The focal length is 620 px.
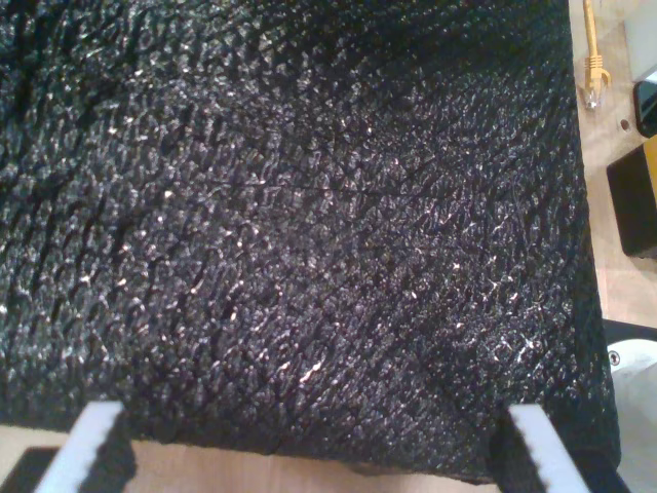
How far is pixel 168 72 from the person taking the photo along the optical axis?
266 mm

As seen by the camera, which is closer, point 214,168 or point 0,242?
point 0,242

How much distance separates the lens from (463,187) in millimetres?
293

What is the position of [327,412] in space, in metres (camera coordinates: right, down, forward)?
(-0.001, 0.060, 0.234)

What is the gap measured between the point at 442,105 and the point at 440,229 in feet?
0.232

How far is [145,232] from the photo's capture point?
0.235 m

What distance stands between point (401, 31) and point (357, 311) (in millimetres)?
156

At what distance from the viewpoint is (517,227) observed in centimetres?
29.4

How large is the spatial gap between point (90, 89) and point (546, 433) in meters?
0.214

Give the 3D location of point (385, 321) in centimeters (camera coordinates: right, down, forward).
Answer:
(2.2, 2.8, 25.2)

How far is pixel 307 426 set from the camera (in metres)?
0.231

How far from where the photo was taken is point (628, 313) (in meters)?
0.411

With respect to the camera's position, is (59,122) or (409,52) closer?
(59,122)

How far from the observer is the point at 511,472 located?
0.390 ft

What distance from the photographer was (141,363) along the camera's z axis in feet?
0.728

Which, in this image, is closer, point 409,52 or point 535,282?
point 535,282

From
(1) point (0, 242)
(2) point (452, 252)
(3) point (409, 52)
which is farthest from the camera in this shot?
(3) point (409, 52)

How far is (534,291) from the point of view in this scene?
0.282 meters

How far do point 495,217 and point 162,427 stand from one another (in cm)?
17.1

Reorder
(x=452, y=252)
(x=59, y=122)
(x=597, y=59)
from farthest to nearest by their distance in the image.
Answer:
1. (x=597, y=59)
2. (x=452, y=252)
3. (x=59, y=122)

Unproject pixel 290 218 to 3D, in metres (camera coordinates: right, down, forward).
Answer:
(-0.016, -0.014, 0.256)

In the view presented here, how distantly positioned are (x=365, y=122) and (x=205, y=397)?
0.143 m

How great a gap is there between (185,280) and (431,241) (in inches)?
4.24
